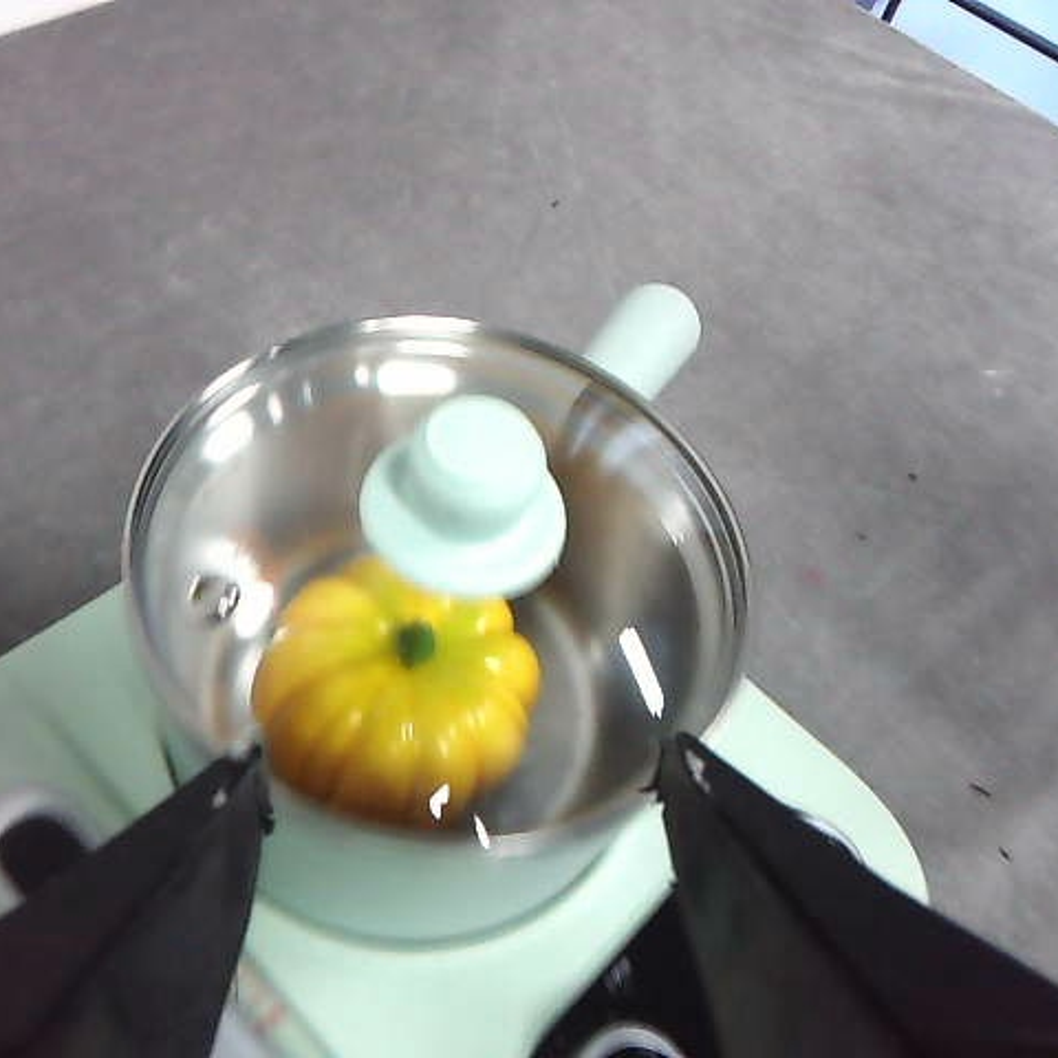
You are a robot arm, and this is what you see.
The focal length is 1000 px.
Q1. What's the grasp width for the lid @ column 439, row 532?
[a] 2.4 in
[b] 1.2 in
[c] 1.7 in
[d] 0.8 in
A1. c

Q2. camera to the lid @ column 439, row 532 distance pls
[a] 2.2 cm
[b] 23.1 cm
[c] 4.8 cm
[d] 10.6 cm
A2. b

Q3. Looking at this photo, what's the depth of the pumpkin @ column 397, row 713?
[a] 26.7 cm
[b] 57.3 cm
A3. a

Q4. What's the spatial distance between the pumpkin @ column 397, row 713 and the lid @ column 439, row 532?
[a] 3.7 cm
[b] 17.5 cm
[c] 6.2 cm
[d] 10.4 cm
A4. c

